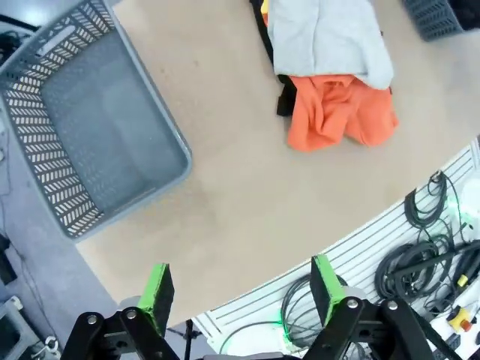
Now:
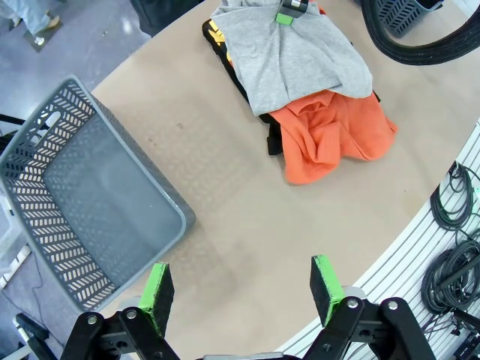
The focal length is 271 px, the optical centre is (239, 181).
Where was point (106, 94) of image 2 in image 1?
[124, 14]
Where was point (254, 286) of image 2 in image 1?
[232, 233]
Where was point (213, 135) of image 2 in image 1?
[227, 81]
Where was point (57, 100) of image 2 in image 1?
[75, 14]
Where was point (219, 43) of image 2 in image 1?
out of view
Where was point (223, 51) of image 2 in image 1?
[258, 2]
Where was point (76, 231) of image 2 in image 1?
[67, 149]
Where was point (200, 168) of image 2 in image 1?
[207, 110]
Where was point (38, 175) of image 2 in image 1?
[36, 87]
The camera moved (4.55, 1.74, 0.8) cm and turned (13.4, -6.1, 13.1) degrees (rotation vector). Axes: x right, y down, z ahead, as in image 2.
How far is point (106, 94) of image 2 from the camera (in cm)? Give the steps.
In image 1: (124, 14)
Lens distortion: too large to triangulate
Estimated depth ≈ 46.2 cm
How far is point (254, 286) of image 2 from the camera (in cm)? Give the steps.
In image 1: (232, 233)
Lens distortion: too large to triangulate
Estimated depth ≈ 43.0 cm
